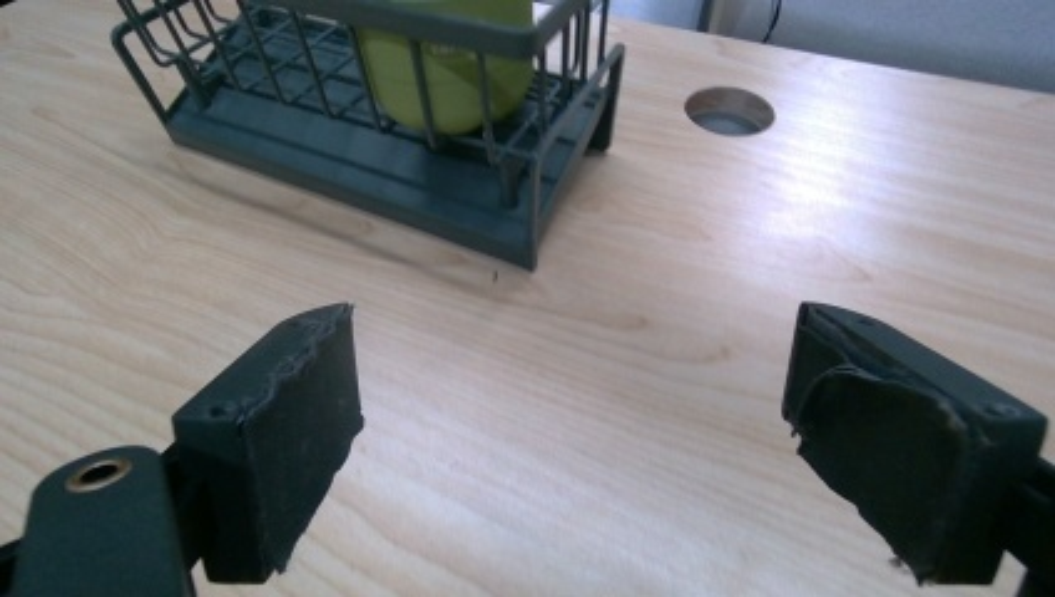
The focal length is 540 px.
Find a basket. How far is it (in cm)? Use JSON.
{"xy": [277, 108], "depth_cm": 28.5}
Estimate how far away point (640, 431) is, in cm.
19.0
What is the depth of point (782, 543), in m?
0.166
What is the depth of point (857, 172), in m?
0.271
